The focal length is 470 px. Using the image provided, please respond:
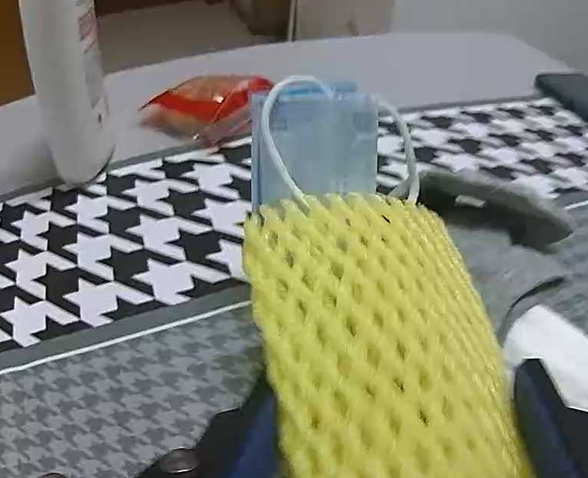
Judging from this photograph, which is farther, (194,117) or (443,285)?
(194,117)

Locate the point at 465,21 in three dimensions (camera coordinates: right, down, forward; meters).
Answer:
(0.498, -0.679, 1.278)

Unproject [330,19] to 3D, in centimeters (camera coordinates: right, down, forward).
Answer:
(10.3, -81.4, 162.3)

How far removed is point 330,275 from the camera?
123 millimetres

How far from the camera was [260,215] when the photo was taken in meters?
0.144

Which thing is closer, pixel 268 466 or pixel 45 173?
pixel 268 466

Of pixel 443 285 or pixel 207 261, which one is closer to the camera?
pixel 443 285

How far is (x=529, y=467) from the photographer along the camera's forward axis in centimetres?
8.7

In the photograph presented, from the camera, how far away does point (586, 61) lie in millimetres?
1522

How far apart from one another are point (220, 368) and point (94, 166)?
156 mm

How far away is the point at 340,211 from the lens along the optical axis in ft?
0.448

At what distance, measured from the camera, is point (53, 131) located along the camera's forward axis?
23.7 centimetres

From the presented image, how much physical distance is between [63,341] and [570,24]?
1.817m

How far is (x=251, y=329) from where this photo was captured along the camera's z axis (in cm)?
18.8

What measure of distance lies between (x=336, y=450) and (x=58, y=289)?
0.542 ft

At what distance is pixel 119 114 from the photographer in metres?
0.328

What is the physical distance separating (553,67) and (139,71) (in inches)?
16.24

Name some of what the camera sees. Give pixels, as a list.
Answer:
- yellow foam mesh sleeve (392, 380)
